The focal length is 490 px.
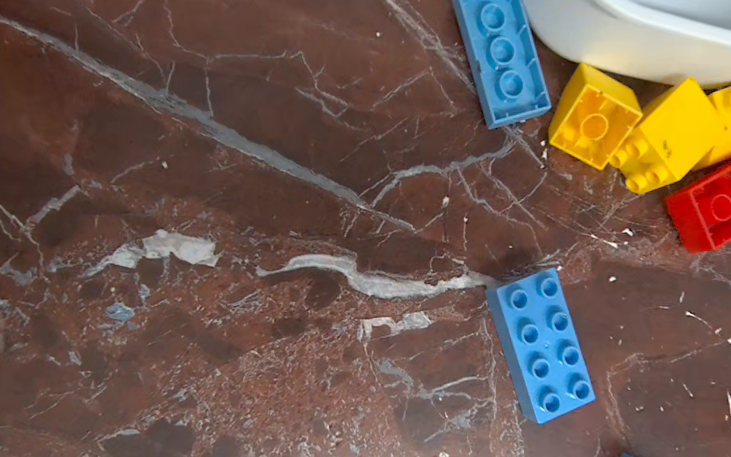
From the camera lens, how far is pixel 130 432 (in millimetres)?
219

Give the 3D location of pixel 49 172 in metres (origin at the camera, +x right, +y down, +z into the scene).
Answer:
(-0.136, -0.021, 0.233)

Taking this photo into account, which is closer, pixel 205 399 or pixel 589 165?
pixel 205 399

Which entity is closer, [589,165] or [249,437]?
[249,437]

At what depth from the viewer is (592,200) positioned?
252mm

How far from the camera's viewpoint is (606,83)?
0.779ft

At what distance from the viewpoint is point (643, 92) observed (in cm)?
26.5

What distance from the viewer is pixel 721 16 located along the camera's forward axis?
0.876 ft

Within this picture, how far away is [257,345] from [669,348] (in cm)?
21.6

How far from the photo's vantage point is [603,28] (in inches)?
8.55

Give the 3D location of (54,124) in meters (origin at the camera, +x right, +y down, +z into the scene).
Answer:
(-0.135, -0.041, 0.236)

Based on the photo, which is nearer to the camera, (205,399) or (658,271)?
(205,399)

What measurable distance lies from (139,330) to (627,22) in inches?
9.74

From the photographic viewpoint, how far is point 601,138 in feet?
0.78

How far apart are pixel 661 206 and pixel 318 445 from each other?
0.710ft

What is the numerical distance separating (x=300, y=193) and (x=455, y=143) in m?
0.08

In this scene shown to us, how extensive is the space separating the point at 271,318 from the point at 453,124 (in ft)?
0.42

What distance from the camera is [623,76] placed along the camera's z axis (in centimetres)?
26.4

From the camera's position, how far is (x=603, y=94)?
8.90 inches

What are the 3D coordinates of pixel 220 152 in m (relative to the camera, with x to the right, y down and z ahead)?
(-0.066, -0.031, 0.239)

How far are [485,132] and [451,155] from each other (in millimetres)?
21
